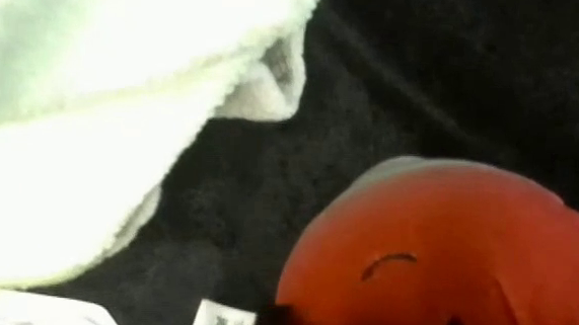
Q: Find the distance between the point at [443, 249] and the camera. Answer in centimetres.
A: Approximately 14.0 centimetres
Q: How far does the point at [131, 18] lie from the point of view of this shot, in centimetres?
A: Approximately 13.0 centimetres
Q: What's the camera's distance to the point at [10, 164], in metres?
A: Approximately 0.152 metres
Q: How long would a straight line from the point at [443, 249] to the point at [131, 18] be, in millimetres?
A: Approximately 70 millimetres
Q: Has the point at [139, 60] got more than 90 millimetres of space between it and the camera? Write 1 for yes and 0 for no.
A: 1
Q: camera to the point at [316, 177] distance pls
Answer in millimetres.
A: Approximately 202 millimetres
